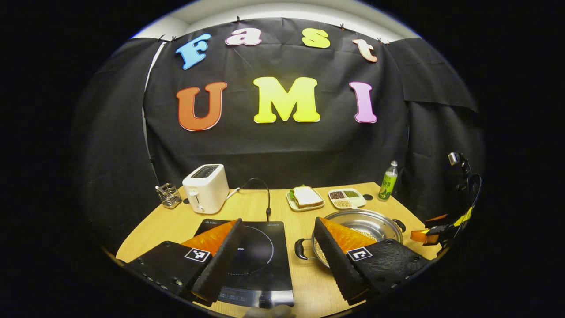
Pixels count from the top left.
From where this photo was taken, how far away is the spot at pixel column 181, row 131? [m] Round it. 0.61
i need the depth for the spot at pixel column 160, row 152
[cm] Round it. 61
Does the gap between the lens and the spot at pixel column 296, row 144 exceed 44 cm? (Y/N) Y
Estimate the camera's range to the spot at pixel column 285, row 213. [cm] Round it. 49
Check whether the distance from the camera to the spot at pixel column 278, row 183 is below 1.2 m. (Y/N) Y
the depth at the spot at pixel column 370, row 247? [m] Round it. 0.07
